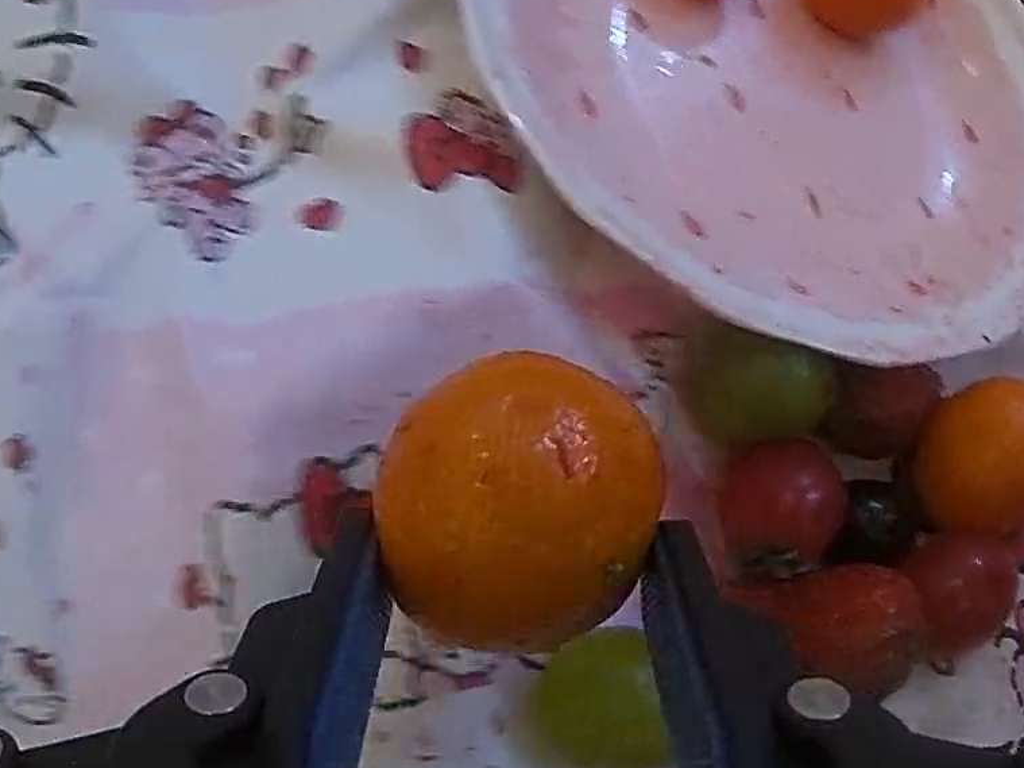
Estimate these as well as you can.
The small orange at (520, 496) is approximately 38 millimetres in width.
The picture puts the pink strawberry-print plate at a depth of 224 millimetres.
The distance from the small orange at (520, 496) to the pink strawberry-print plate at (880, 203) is 172 millimetres.
